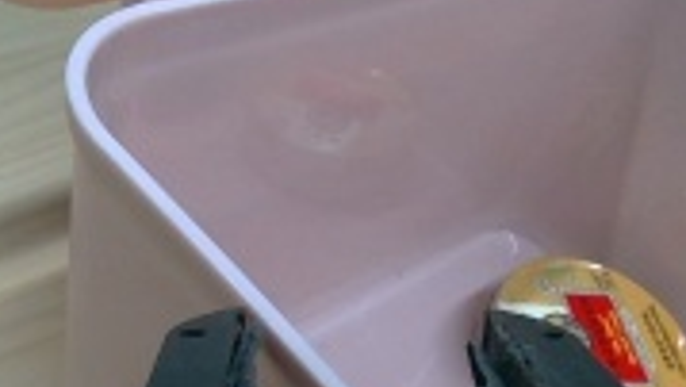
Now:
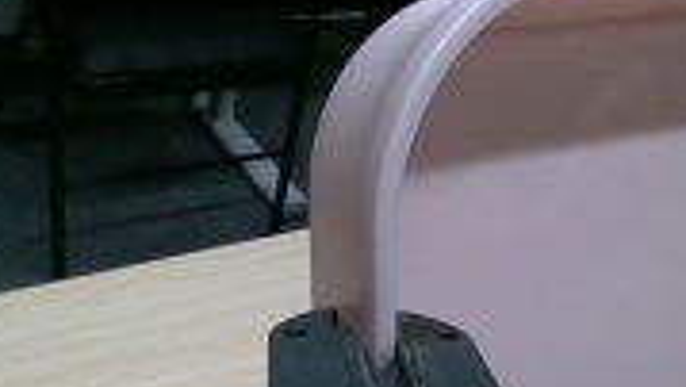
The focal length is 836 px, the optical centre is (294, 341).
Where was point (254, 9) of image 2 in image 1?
out of view
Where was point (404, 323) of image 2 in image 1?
moved
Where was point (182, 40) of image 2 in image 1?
out of view
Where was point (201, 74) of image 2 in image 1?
out of view
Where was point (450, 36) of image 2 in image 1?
out of view
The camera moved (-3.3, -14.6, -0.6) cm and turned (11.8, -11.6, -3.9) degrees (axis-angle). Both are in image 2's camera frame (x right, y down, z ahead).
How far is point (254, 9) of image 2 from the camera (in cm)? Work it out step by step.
Same point in image 1: out of view, so can't triangulate
Depth by eye ≈ 135.1 cm
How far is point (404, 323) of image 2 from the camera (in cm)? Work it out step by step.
Same point in image 1: it moved, so can't triangulate
Depth by eye ≈ 10.9 cm
